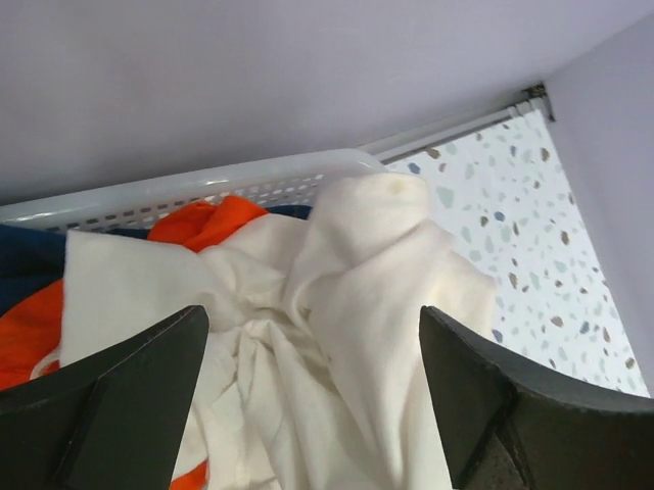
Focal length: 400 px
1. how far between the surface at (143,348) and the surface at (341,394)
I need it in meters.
Roughly 0.144 meters.
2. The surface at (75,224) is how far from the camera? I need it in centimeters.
About 23.7 centimeters.
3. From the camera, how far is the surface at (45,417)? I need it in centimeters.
It's about 6.4 centimeters away.
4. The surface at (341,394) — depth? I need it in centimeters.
I'd say 22.1 centimeters.
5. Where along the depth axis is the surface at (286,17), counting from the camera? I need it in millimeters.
Looks like 162 millimeters.
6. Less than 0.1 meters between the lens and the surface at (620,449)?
yes
